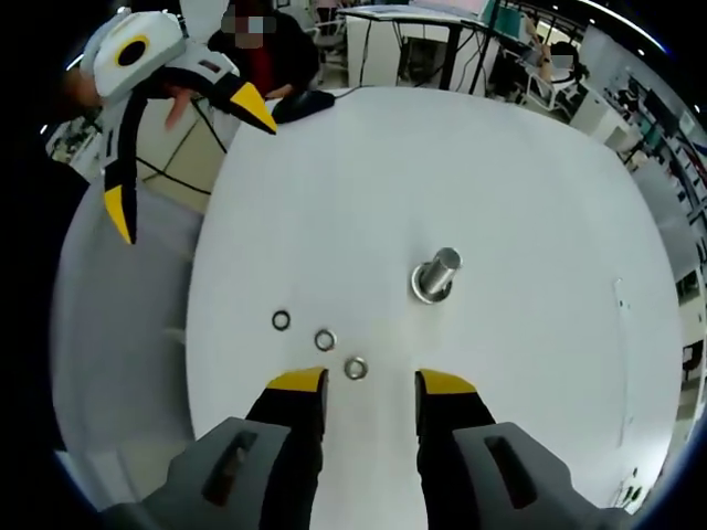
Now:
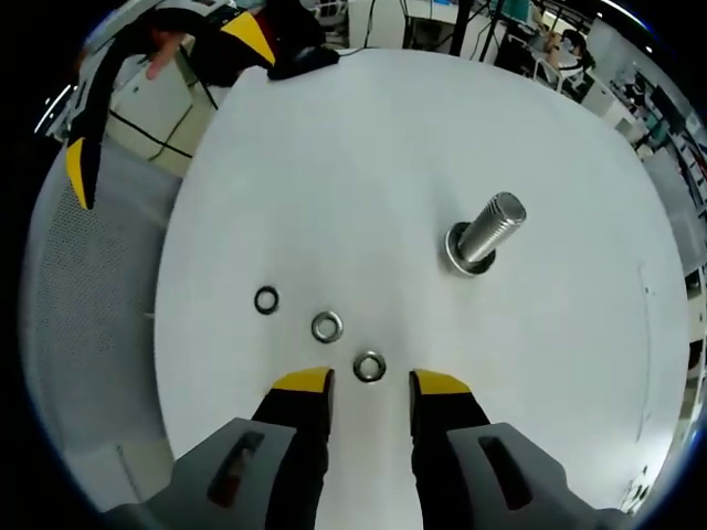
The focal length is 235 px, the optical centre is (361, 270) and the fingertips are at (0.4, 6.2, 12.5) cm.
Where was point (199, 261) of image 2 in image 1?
[224, 289]
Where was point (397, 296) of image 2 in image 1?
[376, 318]
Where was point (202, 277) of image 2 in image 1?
[228, 302]
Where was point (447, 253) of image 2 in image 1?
[413, 287]
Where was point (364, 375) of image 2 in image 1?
[351, 374]
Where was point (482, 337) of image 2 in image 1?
[442, 348]
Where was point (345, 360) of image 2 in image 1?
[338, 363]
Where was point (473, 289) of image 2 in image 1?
[435, 313]
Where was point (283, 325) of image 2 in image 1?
[294, 339]
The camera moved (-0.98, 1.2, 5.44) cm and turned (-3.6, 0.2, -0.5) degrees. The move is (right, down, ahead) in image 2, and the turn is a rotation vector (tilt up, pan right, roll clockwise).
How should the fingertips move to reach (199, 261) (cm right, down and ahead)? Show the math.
Match in image 1: (224, 289)
Lens distortion: too large to triangulate
Depth ≈ 15.1 cm
Right of the camera ≈ -12.6 cm
Down from the camera ≈ -0.7 cm
From the fingertips = (right, down, depth) - fingertips = (-12.6, -0.7, 15.1) - (0.4, 6.2, 12.5) = (-13.0, -6.9, 2.6) cm
Between the fingers? no
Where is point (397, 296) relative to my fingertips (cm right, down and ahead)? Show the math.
Match in image 1: (376, 318)
Lens distortion: small
Without the rotation = (376, 318) rotated by (3.6, -0.2, 0.5) degrees = (375, 303)
Disparity in x = 375 - 397 = -22 px
Pixels from centre = 375 - 361 = 14 px
Depth = (focal length · move right - pixels from centre · move ahead) / disparity = (235 · (-0.98) - 14 · 5.44) / (-22) = (-230.3 - 76.16) / (-22) = -306.46 / (-22) = 13.9 cm
Right of the camera = (x - centre x) · depth / focal length = (397 - 361) · 13.9 / 235 = 2.1 cm
Down from the camera = (y - centre y) · depth / focal length = (296 - 270) · 13.9 / 235 = 1.5 cm
From the fingertips = (right, down, depth) - fingertips = (2.1, 1.5, 13.9) - (0.4, 6.2, 12.5) = (1.7, -4.7, 1.4) cm
Between the fingers? no
